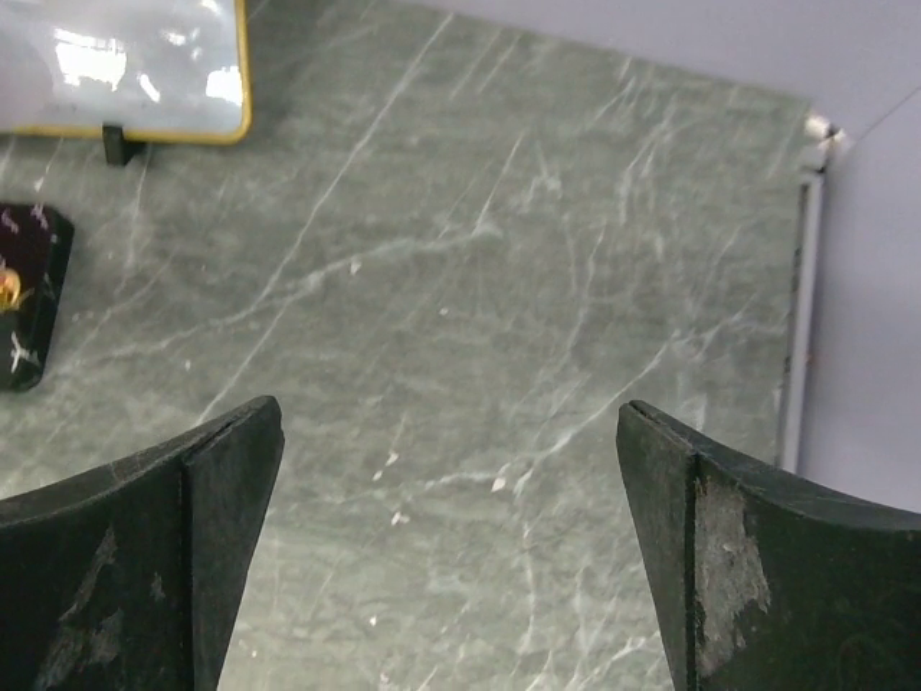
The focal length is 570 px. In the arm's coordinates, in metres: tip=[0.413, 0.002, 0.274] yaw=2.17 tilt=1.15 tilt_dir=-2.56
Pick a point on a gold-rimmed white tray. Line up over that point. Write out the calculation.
Gold-rimmed white tray: at (159, 71)
Spot straight below the gripper: (452, 461)
Offset right in the picture ≈ -0.218 m
Offset up in the picture ≈ 0.275 m
Picture right, in the arm's axes = (cos(yaw), sin(yaw)) = (cos(2.17), sin(2.17)) = (-0.564, 0.826)
Picture up, in the arm's axes = (-sin(yaw), cos(yaw)) = (-0.826, -0.564)
Move = offset right · picture right + offset up · picture up = -0.218 · (-0.564, 0.826) + 0.275 · (-0.826, -0.564) = (-0.104, -0.335) m
Target = tip + move = (0.413, 0.002) + (-0.104, -0.335) = (0.309, -0.333) m
Length of the move = √((-0.104)² + (-0.335)²) = 0.351 m
Lined up before moving (within 0.02 m)? 0.351 ≥ 0.02, so no
